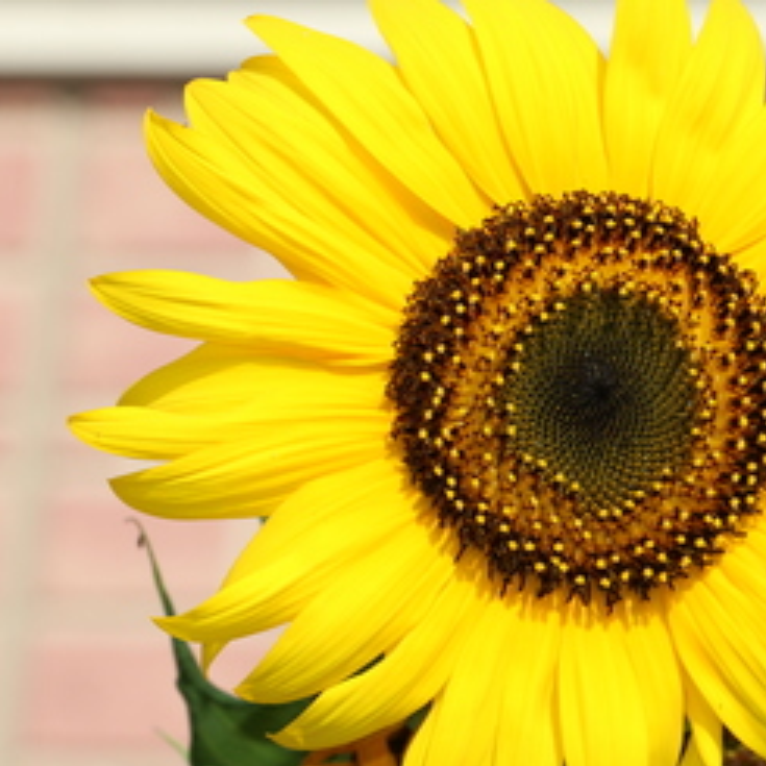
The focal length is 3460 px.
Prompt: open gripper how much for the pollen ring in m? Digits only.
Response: 0.089

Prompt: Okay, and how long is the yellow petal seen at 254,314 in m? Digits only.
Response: 0.066

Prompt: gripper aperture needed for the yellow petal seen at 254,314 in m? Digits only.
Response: 0.015

